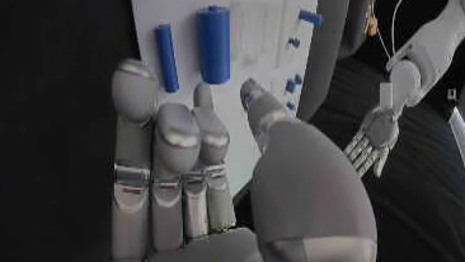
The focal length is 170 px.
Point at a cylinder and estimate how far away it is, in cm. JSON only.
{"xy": [214, 43], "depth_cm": 14.4}
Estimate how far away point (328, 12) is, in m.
0.39
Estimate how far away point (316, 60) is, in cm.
45.8
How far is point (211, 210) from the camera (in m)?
0.11
